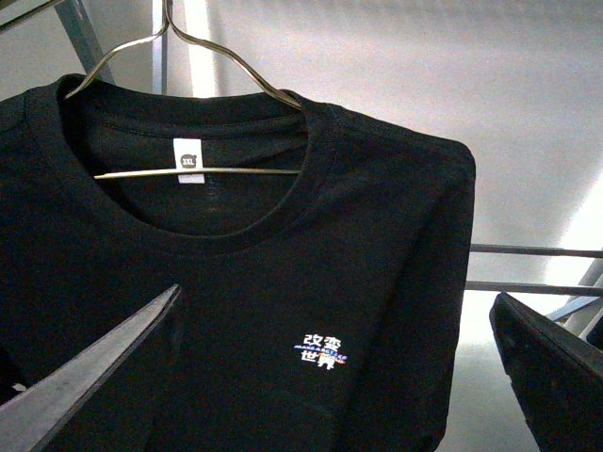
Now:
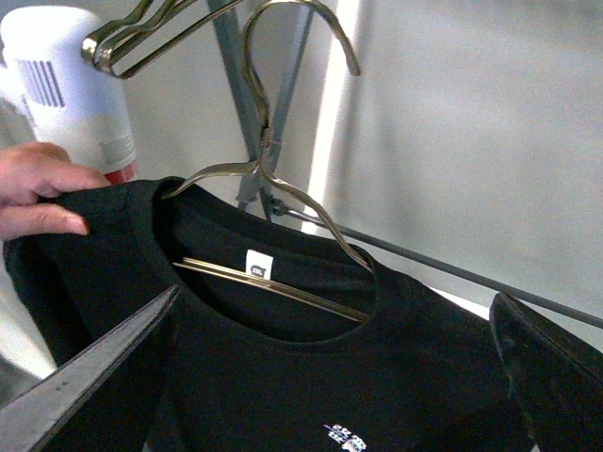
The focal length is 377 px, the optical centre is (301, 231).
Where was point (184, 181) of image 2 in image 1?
[84, 77]
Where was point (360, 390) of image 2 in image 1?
[319, 267]
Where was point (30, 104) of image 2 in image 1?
out of view
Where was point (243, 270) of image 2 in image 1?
[173, 166]
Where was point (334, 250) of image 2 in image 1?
[259, 106]
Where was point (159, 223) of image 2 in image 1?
[68, 133]
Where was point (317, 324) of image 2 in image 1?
[262, 199]
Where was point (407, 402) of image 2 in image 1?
[365, 257]
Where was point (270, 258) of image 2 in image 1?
[199, 141]
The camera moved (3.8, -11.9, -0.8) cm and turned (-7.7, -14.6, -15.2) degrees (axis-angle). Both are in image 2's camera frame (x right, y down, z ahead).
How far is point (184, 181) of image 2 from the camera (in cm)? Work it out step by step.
Same point in image 1: (84, 77)
Lens distortion: small
Without the rotation = (84, 77) rotated by (7.7, 14.6, 15.2) degrees = (238, -7)
Disparity in y = -7 - 181 = -188 px
Pixels from centre = -7 - 231 = -238 px
Depth = (focal length * move down - pixels from centre * move ahead) / disparity = (377 * (-11.9) - (-238) * (-0.8)) / (-188) = (-4486.3 - 190.4) / (-188) = -4676.7 / (-188) = 24.9 cm
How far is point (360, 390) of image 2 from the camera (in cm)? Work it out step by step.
Same point in image 1: (319, 267)
Lens distortion: small
Without the rotation = (319, 267) rotated by (7.7, 14.6, 15.2) degrees = (413, 234)
Disparity in y = 234 - 390 = -156 px
Pixels from centre = 234 - 231 = 3 px
Depth = (focal length * move down - pixels from centre * move ahead) / disparity = (377 * (-11.9) - 3 * (-0.8)) / (-156) = (-4486.3 - (-2.4)) / (-156) = -4483.9 / (-156) = 28.7 cm
